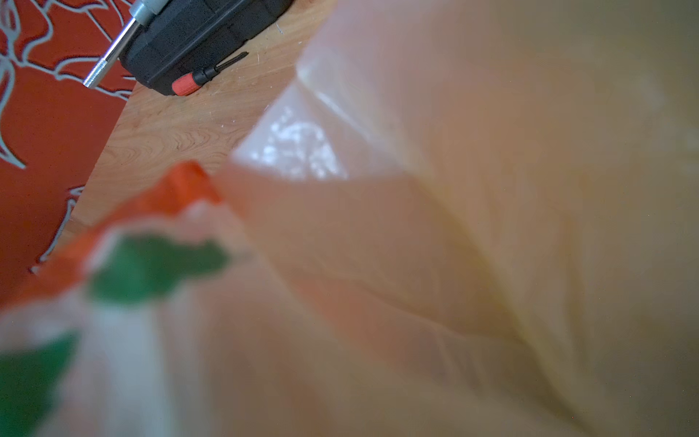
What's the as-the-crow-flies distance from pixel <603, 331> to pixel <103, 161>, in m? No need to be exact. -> 0.62 m
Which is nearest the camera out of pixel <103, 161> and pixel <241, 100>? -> pixel <241, 100>
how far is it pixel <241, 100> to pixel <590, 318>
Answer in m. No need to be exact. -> 0.30 m
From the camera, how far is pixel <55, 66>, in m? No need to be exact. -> 0.43 m
